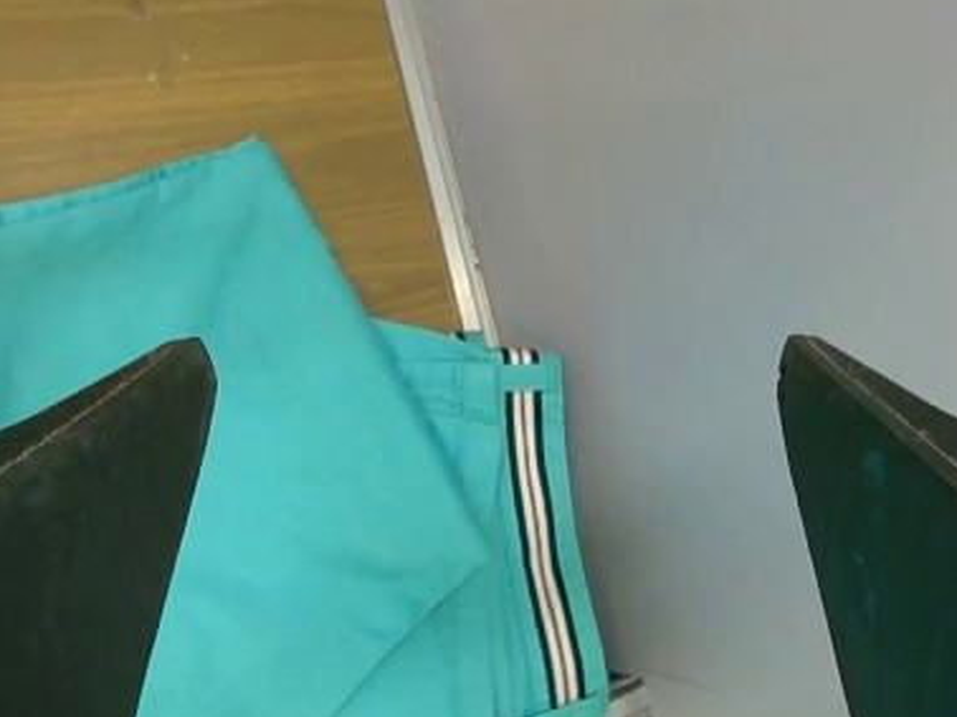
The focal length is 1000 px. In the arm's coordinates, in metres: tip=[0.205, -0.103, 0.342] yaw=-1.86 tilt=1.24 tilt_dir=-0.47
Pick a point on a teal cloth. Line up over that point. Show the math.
Teal cloth: pixel (348, 672)
Where the gripper would land: (173, 493)
Error right in the image ≈ 0.072 m
Error up in the image ≈ -0.073 m
Image right, in the arm's axes = (cos(yaw), sin(yaw)) = (cos(-1.86), sin(-1.86)) = (-0.285, -0.958)
Image up, in the arm's axes = (-sin(yaw), cos(yaw)) = (0.958, -0.285)
Move = error right · image right + error up · image up = 0.072 · (-0.285, -0.958) + (-0.073) · (0.958, -0.285) = (-0.090, -0.048) m
New position = tip + move = (0.205, -0.103) + (-0.090, -0.048) = (0.115, -0.151) m
Length of the move = √((-0.090)² + (-0.048)²) = 0.102 m
Lined up to begin with (within 0.02 m)? 0.102 ≥ 0.02, so no
